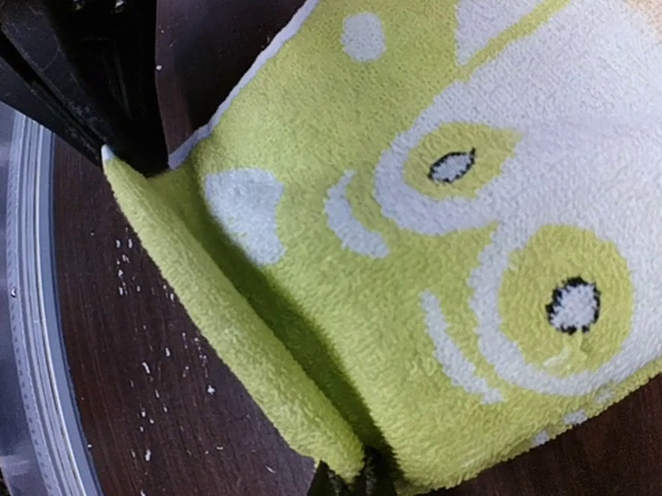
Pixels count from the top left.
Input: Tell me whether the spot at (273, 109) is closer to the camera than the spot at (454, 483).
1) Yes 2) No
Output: 2
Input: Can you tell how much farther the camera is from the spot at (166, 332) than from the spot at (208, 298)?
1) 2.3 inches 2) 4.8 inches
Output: 1
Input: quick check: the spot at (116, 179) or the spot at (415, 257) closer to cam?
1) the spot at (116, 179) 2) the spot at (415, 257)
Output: 2
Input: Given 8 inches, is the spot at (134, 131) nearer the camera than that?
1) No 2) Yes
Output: 2
